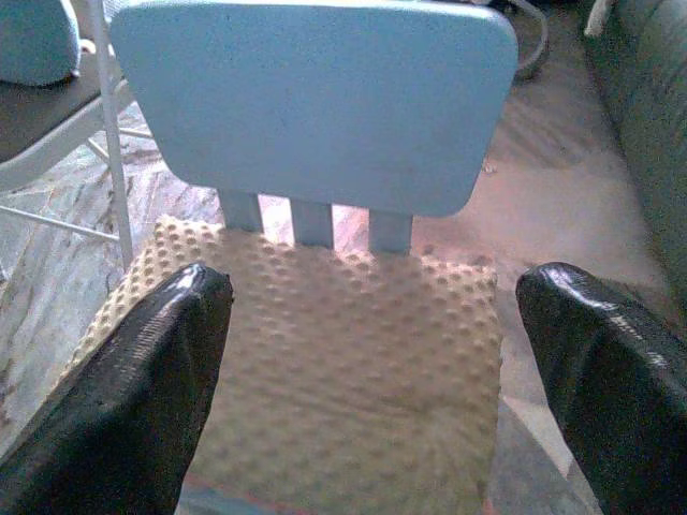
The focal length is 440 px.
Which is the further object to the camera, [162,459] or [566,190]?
[566,190]

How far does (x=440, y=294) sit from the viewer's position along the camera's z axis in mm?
419

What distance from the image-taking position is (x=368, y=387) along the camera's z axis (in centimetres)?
37.0

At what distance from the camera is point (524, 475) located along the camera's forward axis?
68.2 cm

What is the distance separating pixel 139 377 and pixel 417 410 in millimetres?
330

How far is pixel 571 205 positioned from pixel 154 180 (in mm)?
1030

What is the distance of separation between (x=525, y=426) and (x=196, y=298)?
2.541ft

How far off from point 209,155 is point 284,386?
243mm

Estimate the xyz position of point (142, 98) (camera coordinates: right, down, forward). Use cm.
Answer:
(-19.7, -15.3, 42.5)

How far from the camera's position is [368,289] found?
0.427 m

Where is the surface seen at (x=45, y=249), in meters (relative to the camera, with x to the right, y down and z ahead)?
(-0.712, -0.011, 1.037)

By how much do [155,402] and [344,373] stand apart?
32.5cm

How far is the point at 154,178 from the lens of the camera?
3.784 ft

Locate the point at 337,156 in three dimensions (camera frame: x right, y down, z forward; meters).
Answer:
(-0.005, -0.090, 0.401)

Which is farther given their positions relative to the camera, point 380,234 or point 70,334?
point 70,334

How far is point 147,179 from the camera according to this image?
115.3 centimetres

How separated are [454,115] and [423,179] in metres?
0.066

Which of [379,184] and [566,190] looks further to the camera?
[566,190]

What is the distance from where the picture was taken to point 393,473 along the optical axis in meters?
0.335

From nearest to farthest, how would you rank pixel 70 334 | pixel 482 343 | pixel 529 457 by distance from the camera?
1. pixel 482 343
2. pixel 529 457
3. pixel 70 334

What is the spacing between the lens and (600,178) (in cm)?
101.0

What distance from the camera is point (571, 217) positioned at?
955 millimetres

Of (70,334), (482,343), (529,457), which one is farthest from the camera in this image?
(70,334)
